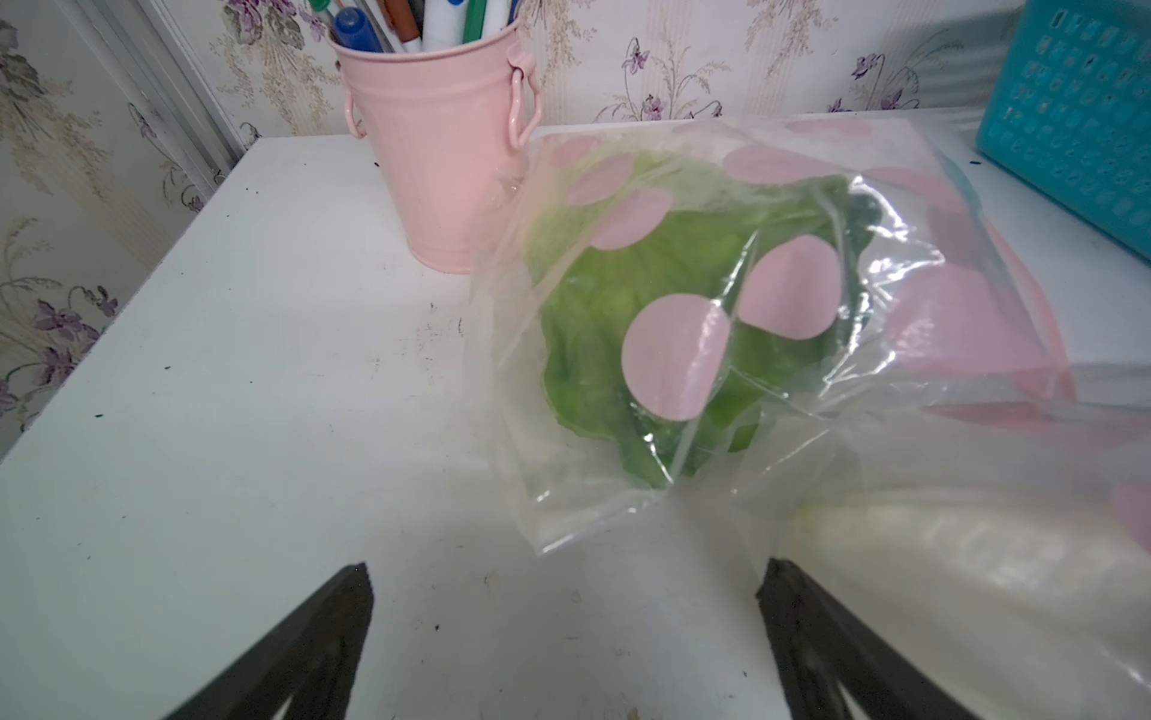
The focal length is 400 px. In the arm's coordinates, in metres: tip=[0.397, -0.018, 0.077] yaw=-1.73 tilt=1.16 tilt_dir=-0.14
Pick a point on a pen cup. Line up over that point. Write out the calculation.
Pen cup: pixel (437, 106)
Going straight down, the gripper lands at: (578, 627)
Offset right in the image ~ -0.054 m
Offset up in the image ~ 0.168 m
Image right, in the arm's axes = (cos(yaw), sin(yaw)) = (cos(-1.73), sin(-1.73)) = (-0.159, -0.987)
Image up, in the arm's axes = (-sin(yaw), cos(yaw)) = (0.987, -0.159)
Move = offset right * image right + offset up * image up = -0.054 * (-0.159, -0.987) + 0.168 * (0.987, -0.159) = (0.174, 0.027) m
New position = tip + move = (0.397, -0.018) + (0.174, 0.027) = (0.571, 0.009) m
Length of the move = sqrt(0.174**2 + 0.027**2) = 0.176 m
Lined up before moving (within 0.02 m)? 0.176 >= 0.02, so no
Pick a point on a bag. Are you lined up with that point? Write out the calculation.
Bag: pixel (713, 266)
Going straight down, the gripper lands at: (578, 627)
Offset right in the image ~ 0.036 m
Offset up in the image ~ 0.053 m
Image right, in the arm's axes = (cos(yaw), sin(yaw)) = (cos(-1.73), sin(-1.73)) = (-0.159, -0.987)
Image up, in the arm's axes = (-sin(yaw), cos(yaw)) = (0.987, -0.159)
Move = offset right * image right + offset up * image up = 0.036 * (-0.159, -0.987) + 0.053 * (0.987, -0.159) = (0.047, -0.044) m
New position = tip + move = (0.397, -0.018) + (0.047, -0.044) = (0.444, -0.062) m
Length of the move = sqrt(0.047**2 + (-0.044)**2) = 0.064 m
Lined up (within 0.02 m)? 0.064 >= 0.02, so no
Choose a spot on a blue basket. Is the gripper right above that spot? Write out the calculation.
Blue basket: pixel (1037, 123)
Going straight down, the gripper lands at: (578, 627)
Offset right in the image ~ 0.325 m
Offset up in the image ~ 0.270 m
Image right, in the arm's axes = (cos(yaw), sin(yaw)) = (cos(-1.73), sin(-1.73)) = (-0.159, -0.987)
Image up, in the arm's axes = (-sin(yaw), cos(yaw)) = (0.987, -0.159)
Move = offset right * image right + offset up * image up = 0.325 * (-0.159, -0.987) + 0.270 * (0.987, -0.159) = (0.215, -0.364) m
New position = tip + move = (0.397, -0.018) + (0.215, -0.364) = (0.612, -0.382) m
Length of the move = sqrt(0.215**2 + (-0.364)**2) = 0.423 m
Lined up (within 0.02 m)? 0.423 >= 0.02, so no
